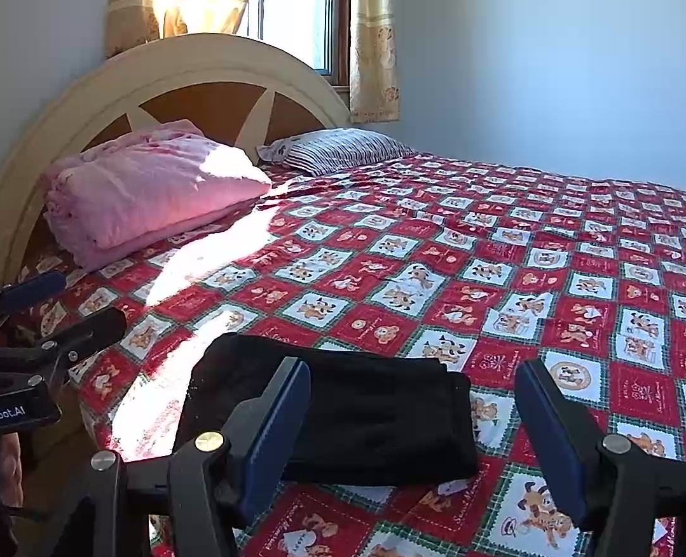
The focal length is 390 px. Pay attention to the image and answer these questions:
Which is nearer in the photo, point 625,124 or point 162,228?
point 162,228

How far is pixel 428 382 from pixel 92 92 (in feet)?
3.923

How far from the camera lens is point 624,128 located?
5.648 ft

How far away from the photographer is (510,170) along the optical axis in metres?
1.413

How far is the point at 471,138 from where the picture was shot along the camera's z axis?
7.592 feet

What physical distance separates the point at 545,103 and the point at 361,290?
81.29 inches

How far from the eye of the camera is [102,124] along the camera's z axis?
38.27 inches

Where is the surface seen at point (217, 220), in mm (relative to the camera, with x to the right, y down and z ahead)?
(-324, -142, 953)

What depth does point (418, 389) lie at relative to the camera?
374mm

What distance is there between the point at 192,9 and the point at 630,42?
225.5 cm

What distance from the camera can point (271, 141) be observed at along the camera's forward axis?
5.178ft

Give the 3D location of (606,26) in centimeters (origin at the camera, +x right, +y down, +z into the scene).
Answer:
(145.8, -147.0, 151.6)

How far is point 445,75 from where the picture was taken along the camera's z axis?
222.6 cm

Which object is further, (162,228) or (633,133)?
(633,133)

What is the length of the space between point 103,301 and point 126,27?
90.8cm

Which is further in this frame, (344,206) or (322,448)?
(344,206)

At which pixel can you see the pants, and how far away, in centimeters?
(343, 415), 36.7 centimeters

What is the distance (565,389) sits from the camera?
1.238 ft
